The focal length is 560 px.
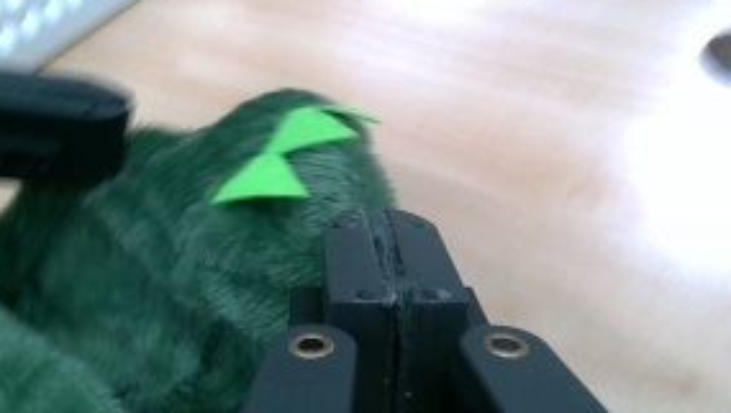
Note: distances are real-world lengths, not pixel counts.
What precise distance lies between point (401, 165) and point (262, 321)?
0.420 ft

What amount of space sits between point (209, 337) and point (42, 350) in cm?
3.9

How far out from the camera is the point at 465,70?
261 millimetres

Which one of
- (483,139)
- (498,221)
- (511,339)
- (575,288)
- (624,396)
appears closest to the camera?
(511,339)

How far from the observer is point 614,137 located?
22.4 cm

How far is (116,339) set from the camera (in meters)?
0.121

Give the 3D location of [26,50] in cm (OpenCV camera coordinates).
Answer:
(-17.6, -8.2, 28.1)

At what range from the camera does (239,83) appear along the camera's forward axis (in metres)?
0.270

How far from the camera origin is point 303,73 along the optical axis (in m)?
0.271

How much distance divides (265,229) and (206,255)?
0.014 m

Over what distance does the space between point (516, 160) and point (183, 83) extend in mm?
165

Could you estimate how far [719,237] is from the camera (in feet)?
0.622

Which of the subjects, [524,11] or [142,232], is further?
[524,11]

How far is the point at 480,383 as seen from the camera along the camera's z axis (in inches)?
2.59

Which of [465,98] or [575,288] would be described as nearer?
[575,288]

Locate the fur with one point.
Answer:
(106,306)

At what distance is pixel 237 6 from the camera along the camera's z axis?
320 millimetres

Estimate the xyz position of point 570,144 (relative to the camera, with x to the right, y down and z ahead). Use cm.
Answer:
(8.0, -2.4, 22.3)
